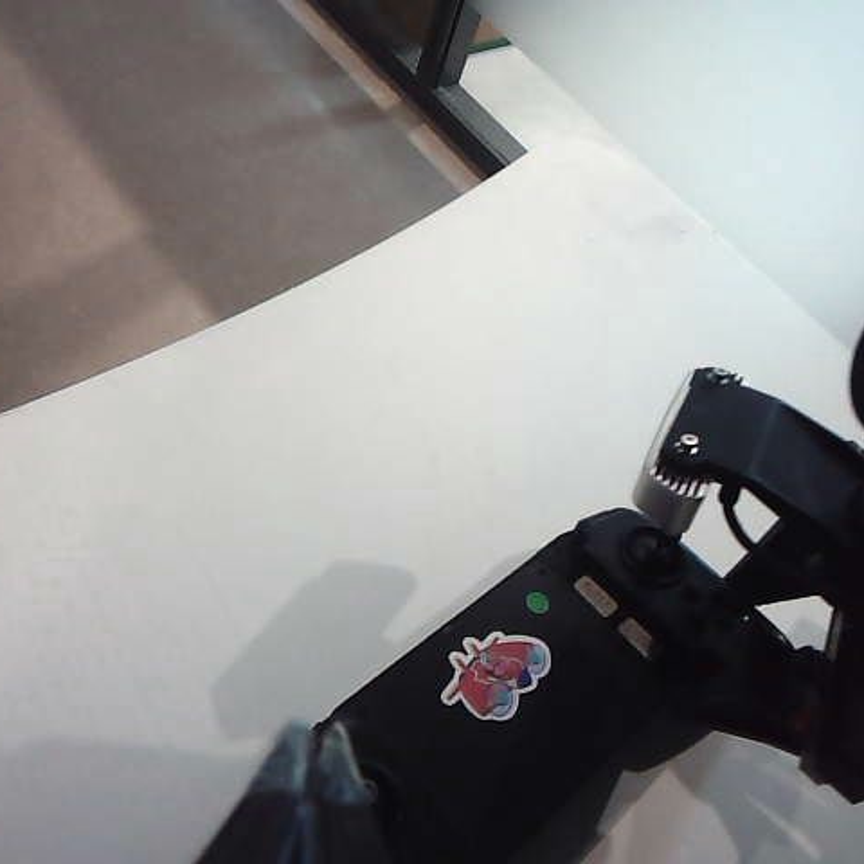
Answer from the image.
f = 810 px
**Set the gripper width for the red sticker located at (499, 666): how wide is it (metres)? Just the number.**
0.035

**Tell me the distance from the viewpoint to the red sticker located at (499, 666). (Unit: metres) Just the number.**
0.335

